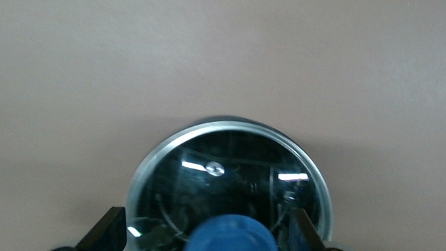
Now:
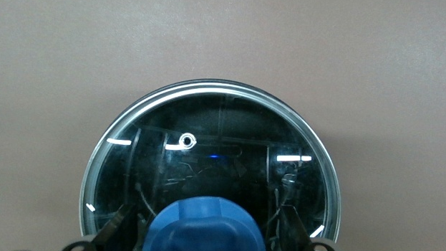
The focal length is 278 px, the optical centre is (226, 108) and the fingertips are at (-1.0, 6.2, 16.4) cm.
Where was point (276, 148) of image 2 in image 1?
[278, 168]
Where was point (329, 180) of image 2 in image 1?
[323, 196]
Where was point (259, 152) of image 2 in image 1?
[263, 170]
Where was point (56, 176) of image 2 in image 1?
[85, 187]
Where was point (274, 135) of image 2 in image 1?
[277, 158]
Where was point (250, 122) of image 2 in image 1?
[256, 149]
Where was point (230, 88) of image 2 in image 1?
[243, 126]
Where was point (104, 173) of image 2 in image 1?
[144, 191]
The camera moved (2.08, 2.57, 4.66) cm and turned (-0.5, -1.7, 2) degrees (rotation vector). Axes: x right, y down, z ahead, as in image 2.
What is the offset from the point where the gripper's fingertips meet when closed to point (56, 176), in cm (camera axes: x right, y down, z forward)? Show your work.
Same point in image 1: (85, 187)
Lens distortion: small
Corrected for the turn = (85, 187) rotated by (0.5, 1.7, -2) degrees = (98, 188)
Parallax in x = 98 − 56 = 42 px
Pixels from centre = 98 − 226 = -128 px
Depth = (focal length × move right − pixels from centre × move ahead) ÷ parallax = (278 × 2.08 − (-128) × 4.66) ÷ 42 = (578.24 − (-596.48)) ÷ 42 = 1174.72 ÷ 42 = 28.0 cm
Right of the camera = (x − centre x) × depth ÷ focal length = (56 − 226) × 28.0 ÷ 278 = -17.1 cm
Down from the camera = (y − centre y) × depth ÷ focal length = (176 − 108) × 28.0 ÷ 278 = 6.8 cm
From the fingertips = (right, down, depth) − fingertips = (-17.1, 6.8, 28.0) − (-1.0, 6.2, 16.4) = (-16.1, 0.6, 11.6) cm
Is that point where the fingertips would close? no
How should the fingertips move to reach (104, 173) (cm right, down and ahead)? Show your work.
Same point in image 1: (144, 191)
Lens distortion: small
Corrected for the turn = (144, 191) rotated by (0.5, 1.7, -2) degrees = (156, 190)
Parallax in x = 156 − 104 = 52 px
Pixels from centre = 156 − 226 = -70 px
Depth = (focal length × move right − pixels from centre × move ahead) ÷ parallax = (278 × 2.08 − (-70) × 4.66) ÷ 52 = (578.24 − (-326.2)) ÷ 52 = 904.44 ÷ 52 = 17.4 cm
Right of the camera = (x − centre x) × depth ÷ focal length = (104 − 226) × 17.4 ÷ 278 = -7.6 cm
Down from the camera = (y − centre y) × depth ÷ focal length = (173 − 108) × 17.4 ÷ 278 = 4.1 cm
From the fingertips = (right, down, depth) − fingertips = (-7.6, 4.1, 17.4) − (-1.0, 6.2, 16.4) = (-6.6, -2.1, 1.0) cm
Is that point where the fingertips would close? no
